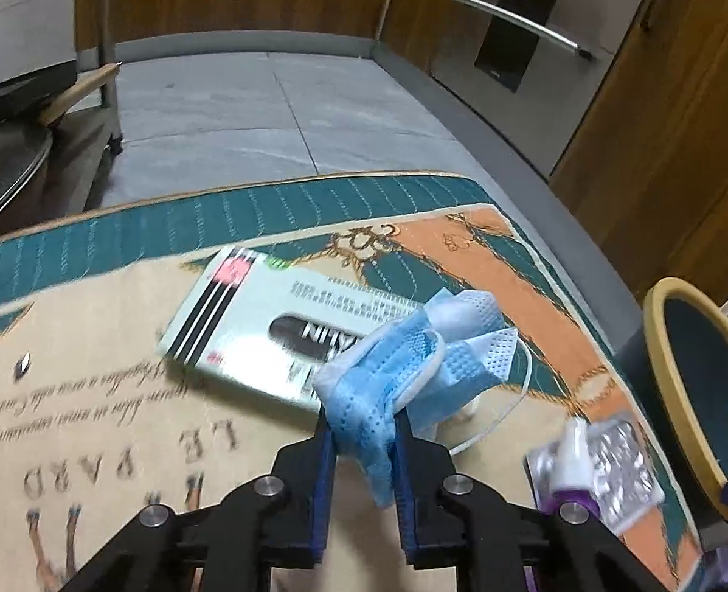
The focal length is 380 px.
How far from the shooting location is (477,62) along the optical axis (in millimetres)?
809

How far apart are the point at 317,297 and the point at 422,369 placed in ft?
0.261

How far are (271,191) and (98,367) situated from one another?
158 mm

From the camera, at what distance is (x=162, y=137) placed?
684 mm

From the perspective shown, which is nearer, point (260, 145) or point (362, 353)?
point (362, 353)

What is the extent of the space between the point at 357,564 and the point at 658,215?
2.086 ft

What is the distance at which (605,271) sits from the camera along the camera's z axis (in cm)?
58.2

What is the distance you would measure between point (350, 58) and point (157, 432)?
1564 mm

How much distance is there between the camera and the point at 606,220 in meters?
0.565

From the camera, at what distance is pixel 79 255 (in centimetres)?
17.6

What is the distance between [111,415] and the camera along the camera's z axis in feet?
0.433

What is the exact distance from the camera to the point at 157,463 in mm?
126

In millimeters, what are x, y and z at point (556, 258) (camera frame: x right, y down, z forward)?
(393, -83, 697)

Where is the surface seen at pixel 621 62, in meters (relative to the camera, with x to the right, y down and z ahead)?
(0.450, -0.422, 0.445)

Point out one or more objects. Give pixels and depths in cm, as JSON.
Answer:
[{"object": "blue mask", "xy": [401, 364], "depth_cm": 11.2}, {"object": "green box", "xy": [267, 328], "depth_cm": 16.0}]

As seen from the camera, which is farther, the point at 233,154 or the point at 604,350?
the point at 233,154

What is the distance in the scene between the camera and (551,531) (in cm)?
6.0
